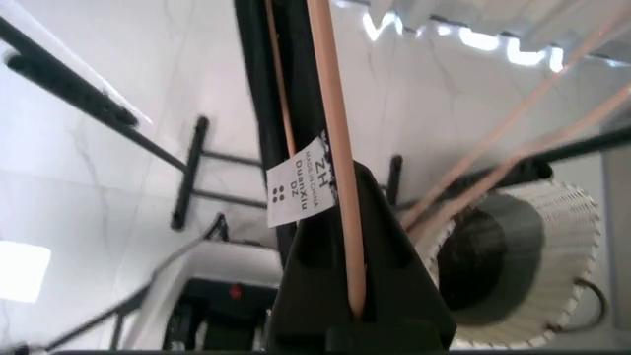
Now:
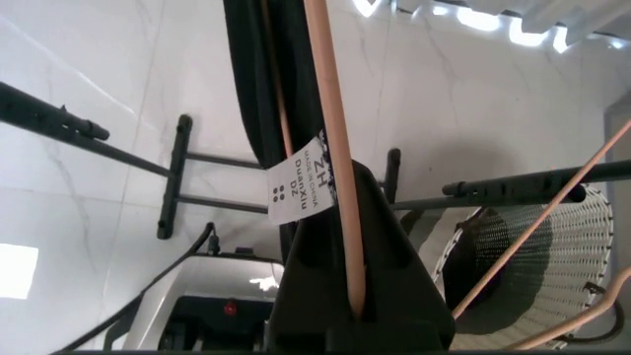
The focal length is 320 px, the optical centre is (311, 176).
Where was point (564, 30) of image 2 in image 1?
[560, 51]
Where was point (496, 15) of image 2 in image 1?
[495, 35]
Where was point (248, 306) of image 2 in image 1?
[253, 291]
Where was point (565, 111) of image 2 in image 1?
[562, 127]
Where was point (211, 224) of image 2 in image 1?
[222, 215]
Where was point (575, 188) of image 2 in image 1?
[543, 167]
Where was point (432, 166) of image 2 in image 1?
[433, 173]
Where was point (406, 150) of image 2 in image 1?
[408, 157]
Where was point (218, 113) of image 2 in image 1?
[233, 117]
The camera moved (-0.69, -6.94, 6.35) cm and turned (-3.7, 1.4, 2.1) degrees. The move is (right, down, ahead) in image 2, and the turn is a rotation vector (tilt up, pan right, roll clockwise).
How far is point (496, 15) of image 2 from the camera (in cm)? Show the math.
In image 1: (495, 35)
Lens distortion: small
Without the rotation = (495, 35) rotated by (3.7, -1.4, -2.1) degrees = (485, 5)
Shift in x = 485 - 496 = -11 px
Pixels from centre = 485 - 311 = 174 px
Depth = (focal length × move right - pixels from centre × move ahead) / shift = (320 × (-0.69) - 174 × 6.35) / (-11) = (-220.8 - 1104.9) / (-11) = -1325.7 / (-11) = 120.5 cm
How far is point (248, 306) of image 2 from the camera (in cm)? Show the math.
In image 1: (253, 291)
Lens distortion: small
Without the rotation = (253, 291) rotated by (3.7, -1.4, -2.1) degrees = (250, 271)
Shift in y = 271 - 306 = -35 px
Pixels from centre = 271 - 176 = 95 px
Depth = (focal length × move down - pixels from centre × move ahead) / shift = (320 × (-6.94) - 95 × 6.35) / (-35) = (-2220.8 - 603.25) / (-35) = -2824.05 / (-35) = 80.7 cm
